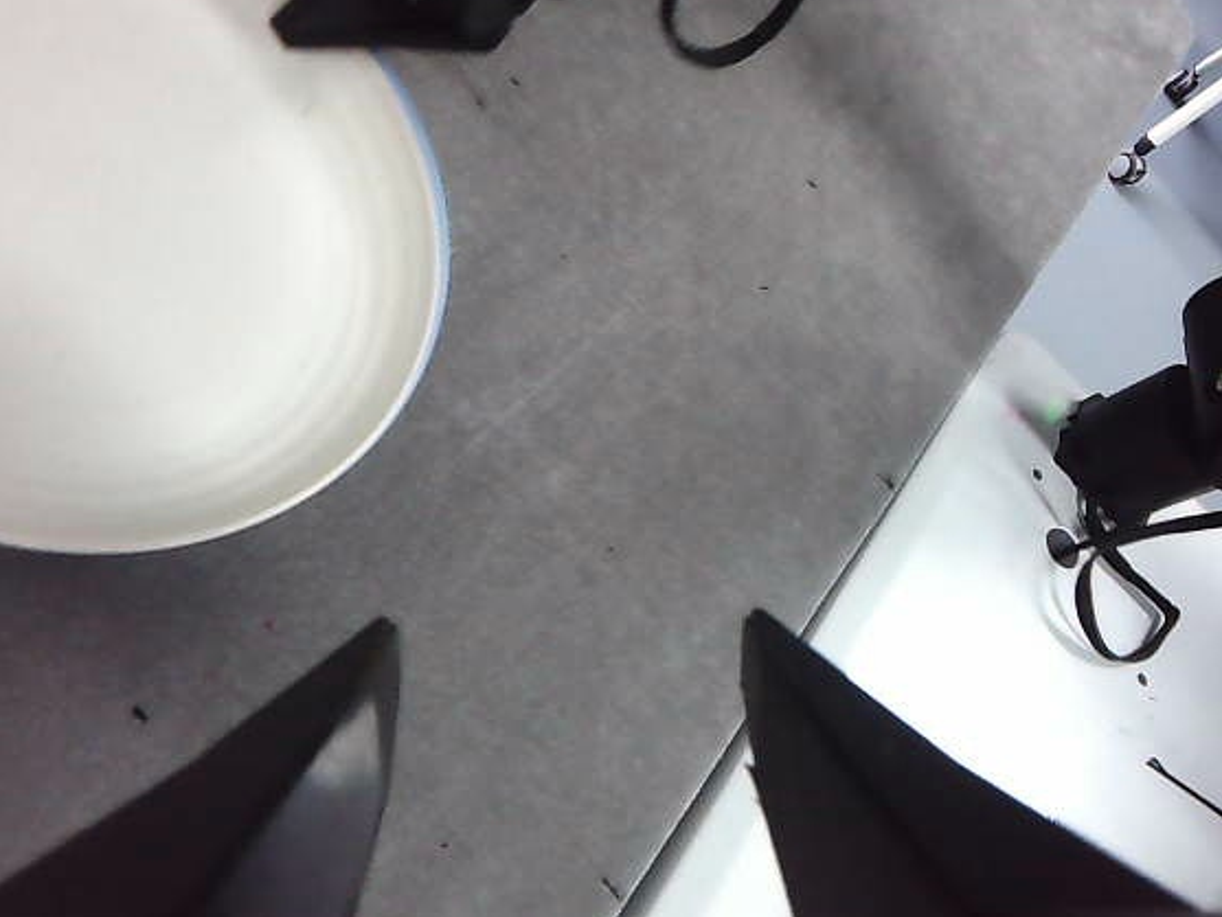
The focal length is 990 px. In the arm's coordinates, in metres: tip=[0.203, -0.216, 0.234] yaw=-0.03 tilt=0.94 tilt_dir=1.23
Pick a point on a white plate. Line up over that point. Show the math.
White plate: at (154, 229)
Where the gripper would land: (305, 836)
Gap right in the image ≈ -0.073 m
Gap up in the image ≈ 0.155 m
Image right, in the arm's axes = (cos(yaw), sin(yaw)) = (cos(-0.03), sin(-0.03)) = (1.000, -0.030)
Image up, in the arm's axes = (-sin(yaw), cos(yaw)) = (0.030, 1.000)
Move = gap right * image right + gap up * image up = -0.073 * (1.000, -0.030) + 0.155 * (0.030, 1.000) = (-0.068, 0.157) m
Target = tip + move = (0.203, -0.216) + (-0.068, 0.157) = (0.135, -0.059) m
Length of the move = sqrt((-0.068)^2 + 0.157^2) = 0.171 m
Lined up already (within 0.02 m)? 0.171 >= 0.02, so no
